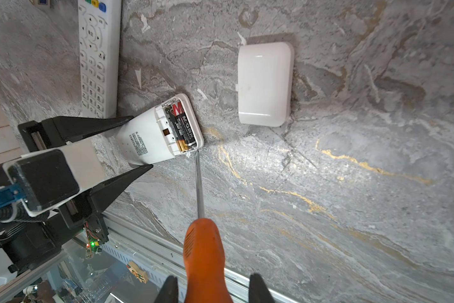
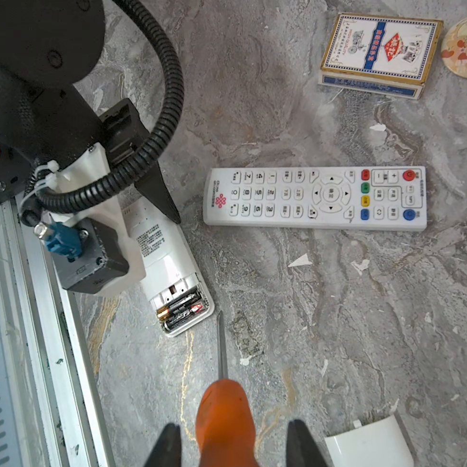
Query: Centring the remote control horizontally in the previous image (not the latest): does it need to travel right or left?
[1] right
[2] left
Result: 1
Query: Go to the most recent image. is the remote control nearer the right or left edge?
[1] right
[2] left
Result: 1
